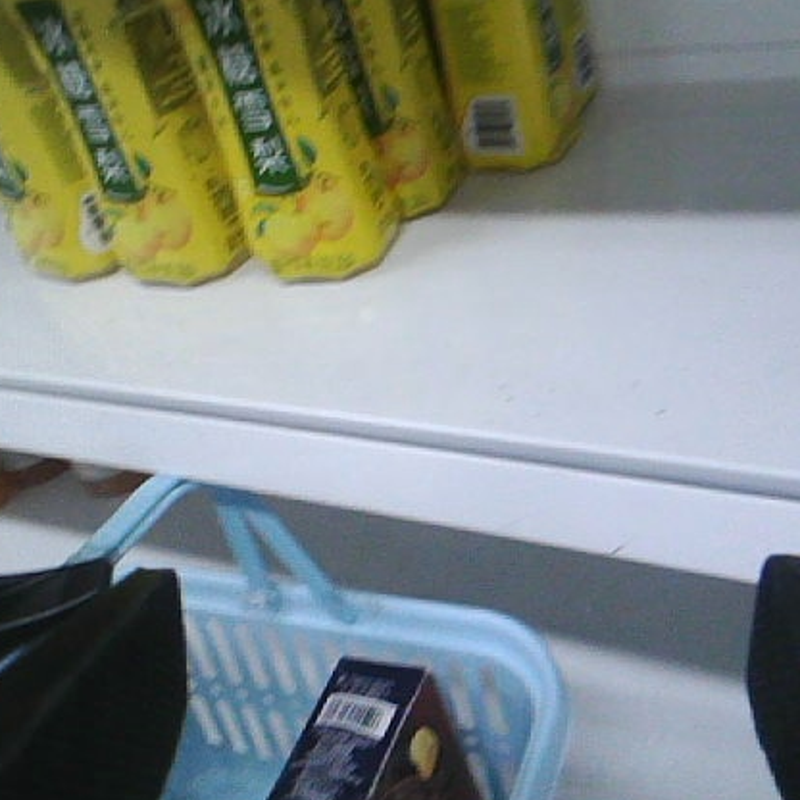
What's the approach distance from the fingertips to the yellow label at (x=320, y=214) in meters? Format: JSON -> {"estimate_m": 0.313}
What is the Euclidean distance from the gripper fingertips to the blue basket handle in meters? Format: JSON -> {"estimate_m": 0.316}
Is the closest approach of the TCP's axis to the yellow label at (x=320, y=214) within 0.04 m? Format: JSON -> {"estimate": false}
